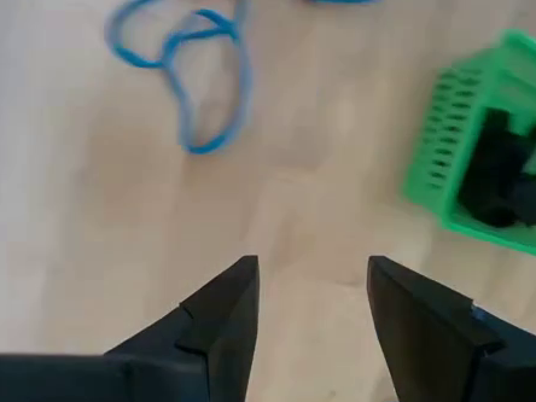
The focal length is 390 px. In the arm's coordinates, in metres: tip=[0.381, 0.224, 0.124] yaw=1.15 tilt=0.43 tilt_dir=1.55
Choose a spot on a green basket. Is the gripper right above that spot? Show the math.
Green basket: pixel (514, 79)
Where the gripper would land: (214, 208)
Gap right in the picture: about 0.194 m
Gap up in the picture: about 0.076 m
Picture right, in the arm's axes = (cos(yaw), sin(yaw)) = (cos(1.15), sin(1.15)) = (0.408, 0.913)
Picture up, in the arm's axes = (-sin(yaw), cos(yaw)) = (-0.913, 0.408)
Move = gap right * picture right + gap up * picture up = 0.194 * (0.408, 0.913) + 0.076 * (-0.913, 0.408) = (0.010, 0.208) m
Goal = tip + move = (0.381, 0.224) + (0.010, 0.208) = (0.391, 0.432) m
Length of the move = sqrt(0.010^2 + 0.208^2) = 0.208 m
Lined up (within 0.02 m)? 0.208 >= 0.02, so no
